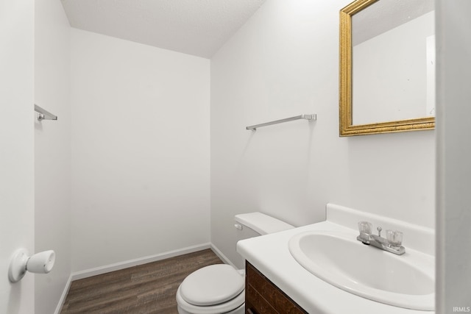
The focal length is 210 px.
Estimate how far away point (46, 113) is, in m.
1.193
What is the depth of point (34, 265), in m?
0.478
